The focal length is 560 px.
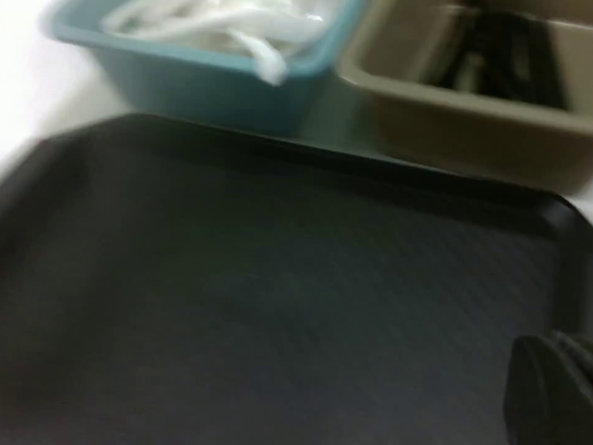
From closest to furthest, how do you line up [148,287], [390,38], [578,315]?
1. [578,315]
2. [148,287]
3. [390,38]

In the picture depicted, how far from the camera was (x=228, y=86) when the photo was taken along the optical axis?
0.427 metres

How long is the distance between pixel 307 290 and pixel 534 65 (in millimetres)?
296

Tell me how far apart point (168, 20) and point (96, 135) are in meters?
0.107

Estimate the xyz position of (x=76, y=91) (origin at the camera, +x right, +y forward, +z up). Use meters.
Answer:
(-0.192, 0.517, 0.115)

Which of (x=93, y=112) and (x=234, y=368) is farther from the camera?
(x=93, y=112)

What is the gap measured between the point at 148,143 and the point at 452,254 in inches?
10.08

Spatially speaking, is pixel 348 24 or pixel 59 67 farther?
pixel 59 67

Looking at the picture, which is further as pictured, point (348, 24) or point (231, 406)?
point (348, 24)

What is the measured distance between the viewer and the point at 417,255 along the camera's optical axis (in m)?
0.368

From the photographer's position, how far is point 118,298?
1.192 ft

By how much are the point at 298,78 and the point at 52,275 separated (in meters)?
0.209

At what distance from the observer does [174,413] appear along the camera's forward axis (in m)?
0.308

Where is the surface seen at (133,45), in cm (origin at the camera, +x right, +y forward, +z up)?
(-11.4, 41.1, 12.5)

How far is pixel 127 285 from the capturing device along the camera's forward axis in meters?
0.369

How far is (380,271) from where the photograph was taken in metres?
0.362

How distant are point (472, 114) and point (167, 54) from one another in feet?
0.698

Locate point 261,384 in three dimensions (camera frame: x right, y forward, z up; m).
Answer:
(-0.019, 0.315, -0.090)

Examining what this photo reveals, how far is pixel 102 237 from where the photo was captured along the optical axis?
1.308ft

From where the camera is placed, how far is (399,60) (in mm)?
485

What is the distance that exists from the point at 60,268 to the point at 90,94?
19.3 centimetres

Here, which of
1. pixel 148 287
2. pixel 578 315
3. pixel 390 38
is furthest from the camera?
pixel 390 38

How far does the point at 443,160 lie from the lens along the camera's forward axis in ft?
1.372
